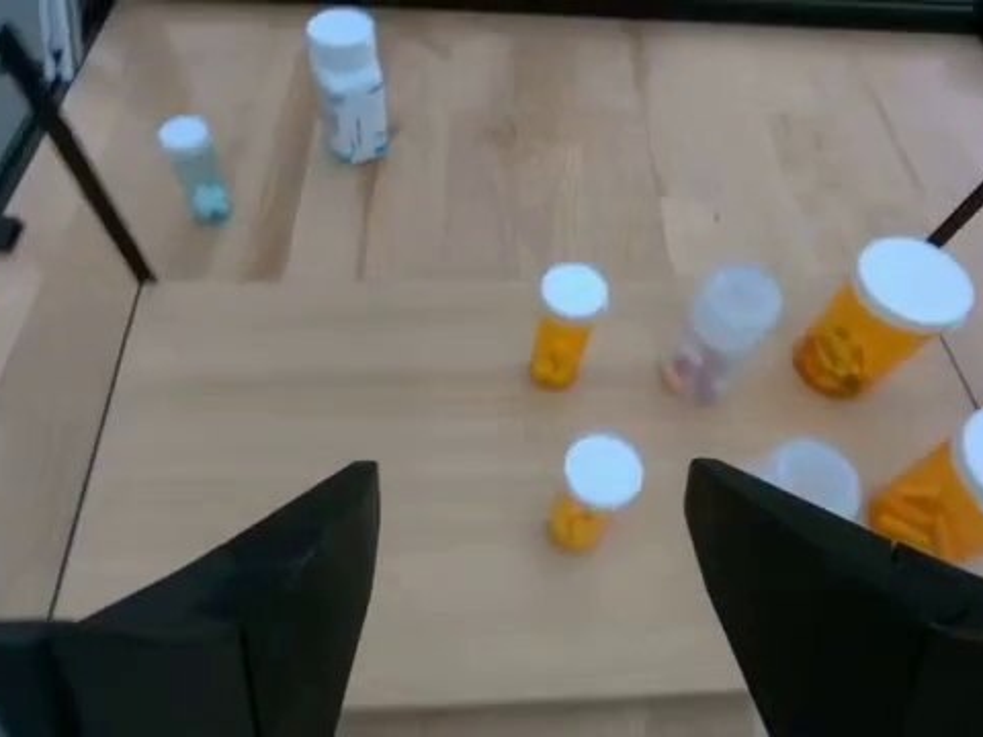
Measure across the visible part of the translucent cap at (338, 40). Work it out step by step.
True size ≈ 3.8 cm
Endpoints: (310, 40), (375, 40)
Size in pixels = 375 - 310 = 65 px
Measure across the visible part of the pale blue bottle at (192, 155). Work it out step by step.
True size ≈ 6.6 cm
Endpoints: (176, 118), (221, 221)
Size in pixels = √((221 - 176)² + (221 - 118)²) = 112 px
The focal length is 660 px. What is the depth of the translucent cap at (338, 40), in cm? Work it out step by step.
Distance from the camera = focal length × true size / size in pixels = 660 × 3.8 / 65 = 38.6 cm
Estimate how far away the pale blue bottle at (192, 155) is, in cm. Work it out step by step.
Distance from the camera = focal length × true size / size in pixels = 660 × 6.6 / 112 = 38.9 cm
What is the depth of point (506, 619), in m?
0.254
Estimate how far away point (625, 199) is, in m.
0.438
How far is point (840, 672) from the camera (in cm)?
6.9
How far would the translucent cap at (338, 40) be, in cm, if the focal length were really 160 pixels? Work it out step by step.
Distance from the camera = focal length × true size / size in pixels = 160 × 3.8 / 65 = 9.4 cm
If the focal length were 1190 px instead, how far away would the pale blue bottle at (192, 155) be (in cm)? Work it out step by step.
Distance from the camera = focal length × true size / size in pixels = 1190 × 6.6 / 112 = 70.1 cm
